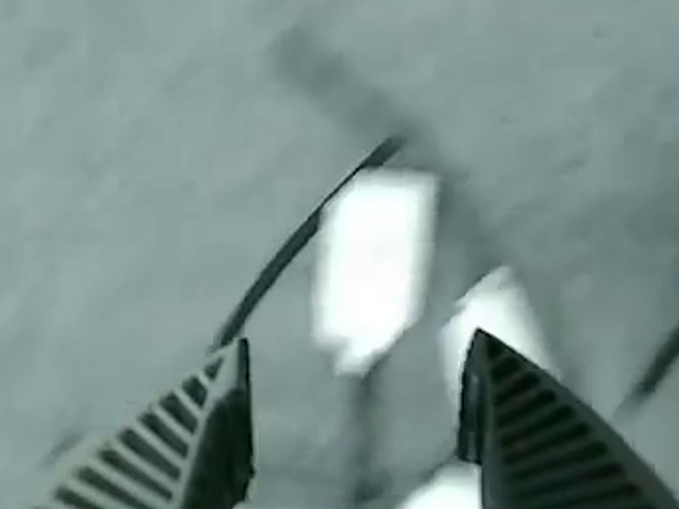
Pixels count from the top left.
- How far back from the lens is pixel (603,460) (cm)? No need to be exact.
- Around 10 centimeters.
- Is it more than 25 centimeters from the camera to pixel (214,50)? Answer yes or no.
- Yes
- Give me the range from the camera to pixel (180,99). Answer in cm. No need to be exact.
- About 34 centimeters from the camera.
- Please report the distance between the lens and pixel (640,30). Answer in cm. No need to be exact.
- Looks like 31 centimeters.
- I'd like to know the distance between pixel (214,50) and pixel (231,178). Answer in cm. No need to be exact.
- They're about 5 centimeters apart.
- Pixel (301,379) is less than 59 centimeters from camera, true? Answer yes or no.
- Yes
